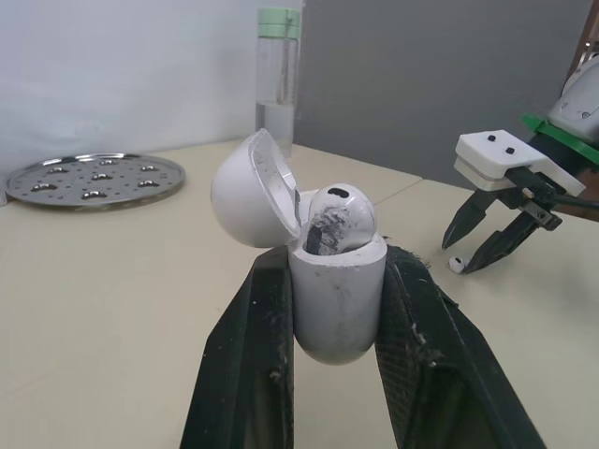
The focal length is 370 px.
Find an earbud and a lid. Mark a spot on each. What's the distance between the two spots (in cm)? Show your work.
Earbud: pixel (342, 219), depth ≈ 7.3 cm
Lid: pixel (255, 196), depth ≈ 7.2 cm
Gap in the image plane ≈ 1.8 cm
Depth gap = 7.3 - 7.2 = 0.1 cm
Total distance = √(gap in the image plane² + depth gap²) = √(1.8² + 0.1²) = 1.8 cm
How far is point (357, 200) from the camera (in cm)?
7.5
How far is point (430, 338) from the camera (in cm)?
6.2
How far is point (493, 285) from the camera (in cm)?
32.6
